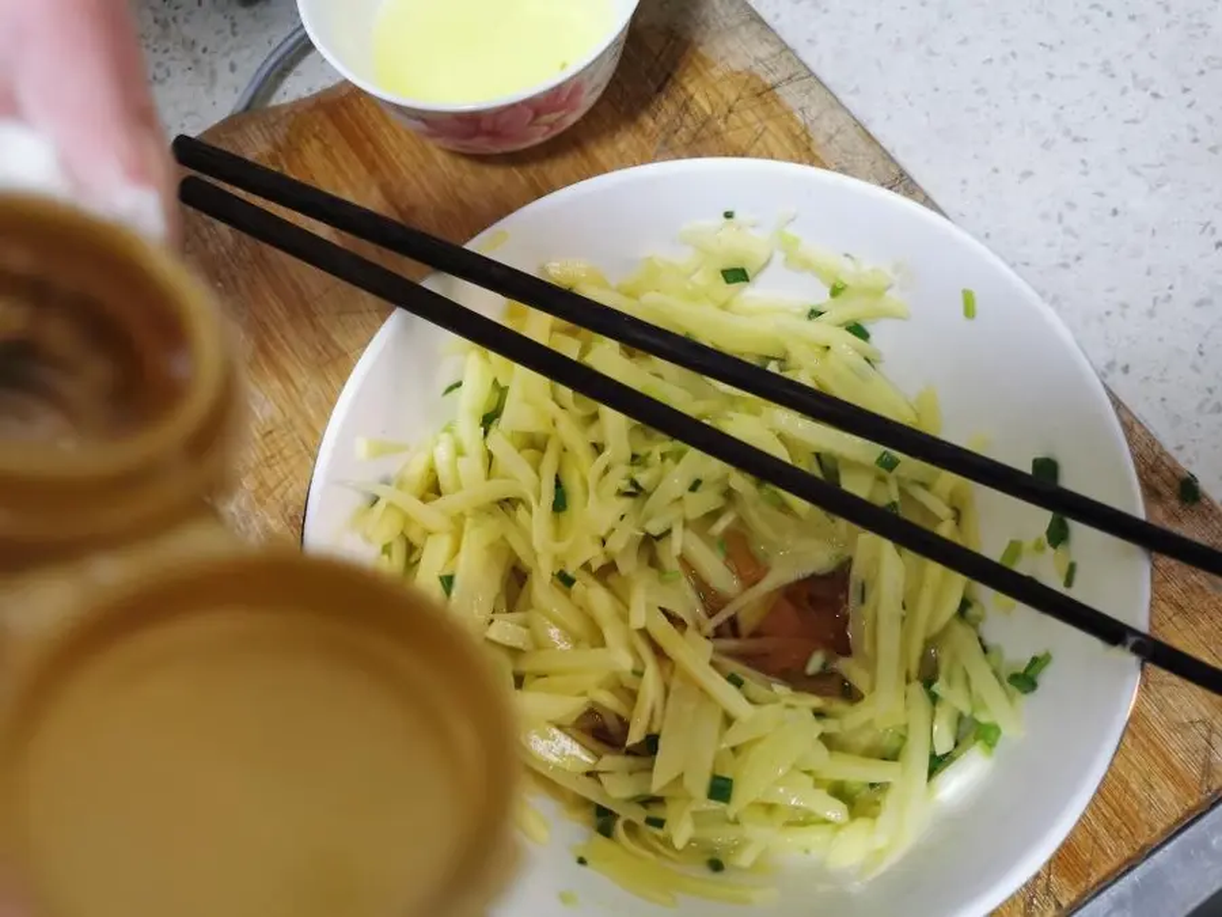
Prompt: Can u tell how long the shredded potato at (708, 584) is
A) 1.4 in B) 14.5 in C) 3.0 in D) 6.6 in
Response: D)

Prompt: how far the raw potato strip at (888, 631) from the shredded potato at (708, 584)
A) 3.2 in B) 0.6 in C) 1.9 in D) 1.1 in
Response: C)

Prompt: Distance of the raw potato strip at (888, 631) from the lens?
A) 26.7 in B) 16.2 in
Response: B)

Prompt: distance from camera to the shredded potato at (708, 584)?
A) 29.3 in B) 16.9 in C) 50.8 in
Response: B)

